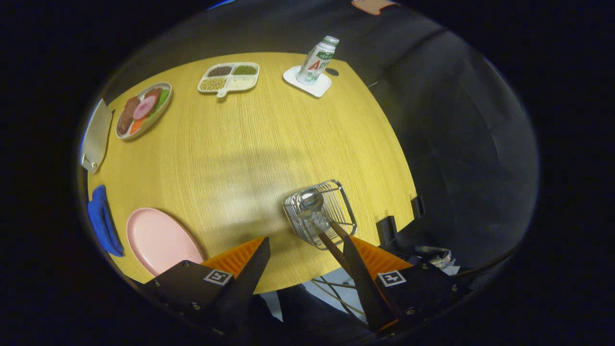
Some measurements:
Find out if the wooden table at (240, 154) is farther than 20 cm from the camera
Yes.
